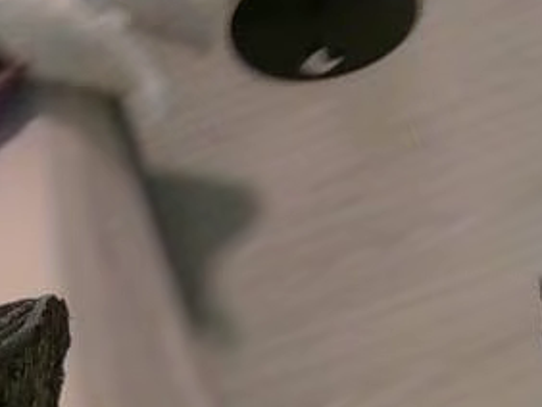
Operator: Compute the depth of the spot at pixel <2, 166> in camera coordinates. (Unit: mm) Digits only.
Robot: 529
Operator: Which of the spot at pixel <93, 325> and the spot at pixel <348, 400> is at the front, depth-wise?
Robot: spot at pixel <93, 325>
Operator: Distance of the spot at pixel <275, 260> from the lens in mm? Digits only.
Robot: 963
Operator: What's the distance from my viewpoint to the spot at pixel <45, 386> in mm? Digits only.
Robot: 98
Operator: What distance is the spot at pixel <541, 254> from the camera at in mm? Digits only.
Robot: 908
